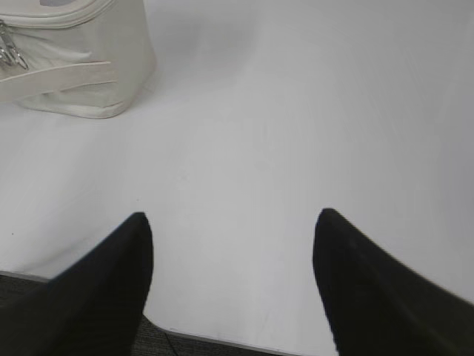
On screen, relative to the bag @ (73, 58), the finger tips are lower.
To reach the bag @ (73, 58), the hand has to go left.
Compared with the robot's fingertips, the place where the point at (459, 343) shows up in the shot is lower.
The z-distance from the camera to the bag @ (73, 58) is 36.5 centimetres.
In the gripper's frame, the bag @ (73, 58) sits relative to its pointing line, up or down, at 1.8 centimetres up.
